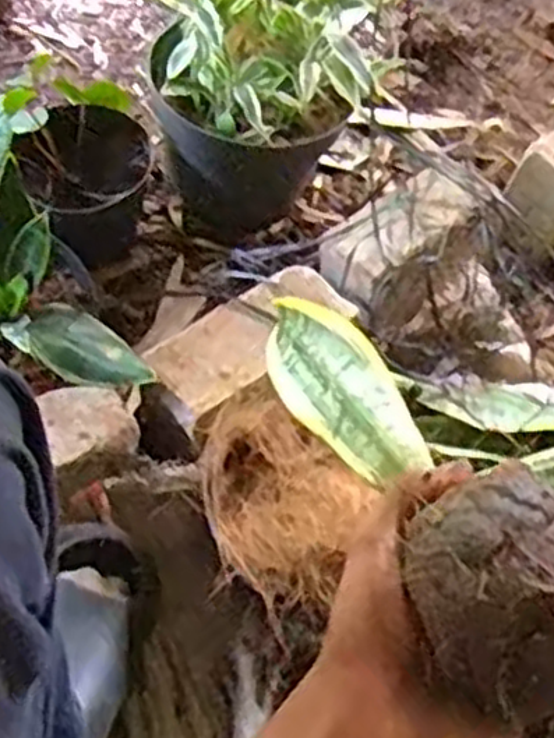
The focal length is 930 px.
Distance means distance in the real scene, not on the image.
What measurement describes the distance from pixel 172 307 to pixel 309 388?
0.376 metres

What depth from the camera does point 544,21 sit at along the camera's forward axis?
130.0 centimetres

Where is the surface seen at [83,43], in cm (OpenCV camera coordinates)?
(-25.1, -41.8, 114.0)

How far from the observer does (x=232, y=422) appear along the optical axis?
0.742 m

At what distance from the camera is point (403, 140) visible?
1.136 meters

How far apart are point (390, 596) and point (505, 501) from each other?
71 mm

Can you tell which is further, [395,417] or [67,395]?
[67,395]

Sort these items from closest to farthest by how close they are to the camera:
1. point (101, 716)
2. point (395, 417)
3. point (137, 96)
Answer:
point (395, 417) → point (101, 716) → point (137, 96)

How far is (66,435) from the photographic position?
73.0 cm

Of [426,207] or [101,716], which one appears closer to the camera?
[101,716]

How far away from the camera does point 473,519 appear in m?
0.407

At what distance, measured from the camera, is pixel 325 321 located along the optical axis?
602 mm

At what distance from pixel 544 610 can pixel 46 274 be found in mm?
543

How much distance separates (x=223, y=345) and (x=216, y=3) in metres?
0.332

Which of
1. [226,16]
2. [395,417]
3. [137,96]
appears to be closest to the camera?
[395,417]

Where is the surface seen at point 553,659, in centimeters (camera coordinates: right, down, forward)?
(10.6, 10.9, 40.3)

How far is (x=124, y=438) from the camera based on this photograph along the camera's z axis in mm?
755

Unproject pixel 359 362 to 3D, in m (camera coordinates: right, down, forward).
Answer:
(0.049, -0.006, 0.582)

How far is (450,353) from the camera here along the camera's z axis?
0.924m

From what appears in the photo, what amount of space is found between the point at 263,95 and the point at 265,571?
43.7cm

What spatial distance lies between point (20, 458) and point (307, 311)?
321mm

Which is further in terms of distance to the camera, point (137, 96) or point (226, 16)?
point (137, 96)

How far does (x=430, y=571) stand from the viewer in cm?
41.1
